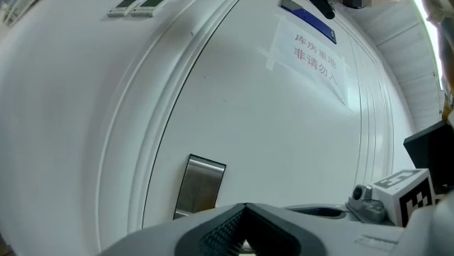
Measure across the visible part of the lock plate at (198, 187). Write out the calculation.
Actual size ≈ 6.8 cm
Opposite edges: (180, 185), (217, 196)
Apparent size = √((217 - 180)² + (196 - 185)²) = 39 px
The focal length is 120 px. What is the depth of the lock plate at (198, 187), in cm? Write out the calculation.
Depth = focal length · actual size / apparent size = 120 · 6.8 / 39 = 20.9 cm
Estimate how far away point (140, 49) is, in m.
0.174
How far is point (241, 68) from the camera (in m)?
0.247
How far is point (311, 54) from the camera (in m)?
0.310
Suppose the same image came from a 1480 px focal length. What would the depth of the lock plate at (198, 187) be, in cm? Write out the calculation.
Depth = focal length · actual size / apparent size = 1480 · 6.8 / 39 = 258.1 cm
